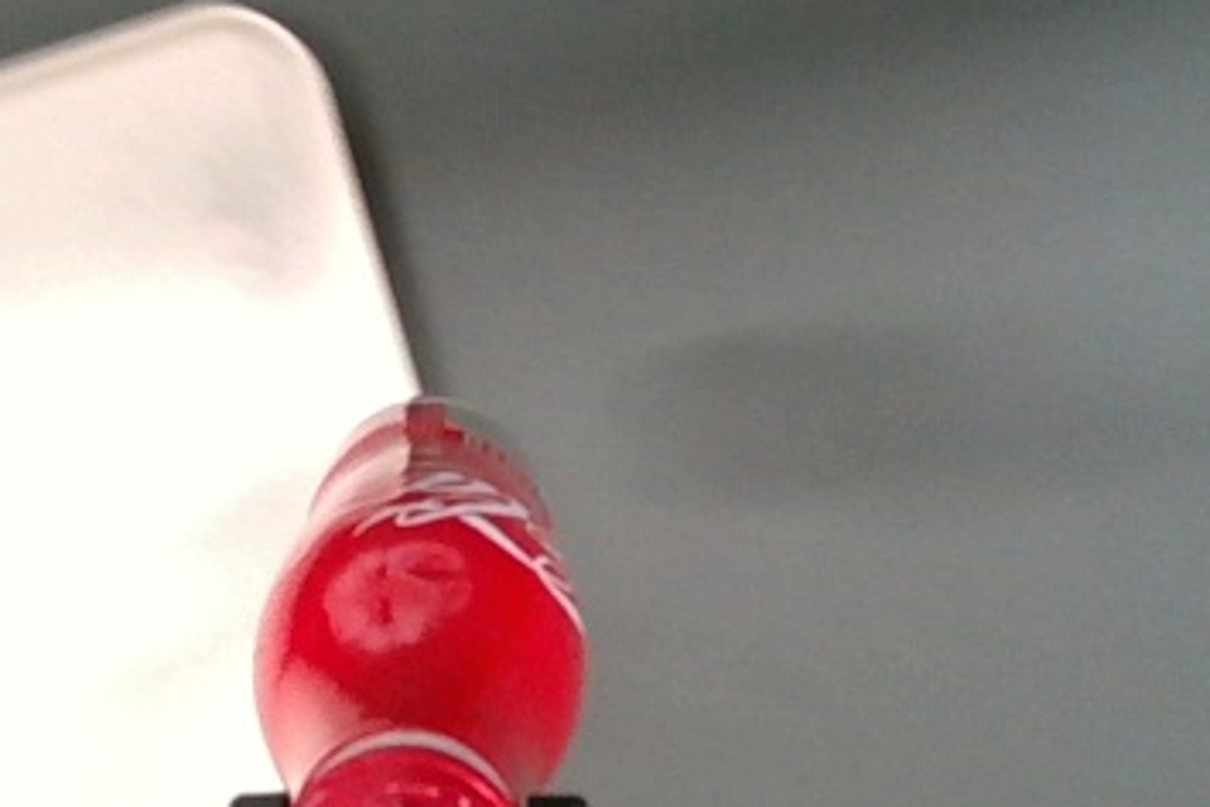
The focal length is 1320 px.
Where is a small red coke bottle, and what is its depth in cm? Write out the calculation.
Pixel: (425, 647)
Endpoints: (264, 730), (572, 730)
Apparent span = 572 - 264 = 308 px
Actual span ~ 4.3 cm
Distance from the camera = focal length * actual span / apparent span = 1320 * 4.3 / 308 = 18.4 cm
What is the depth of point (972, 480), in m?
0.417
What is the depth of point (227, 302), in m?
0.426
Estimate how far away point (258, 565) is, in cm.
44.2
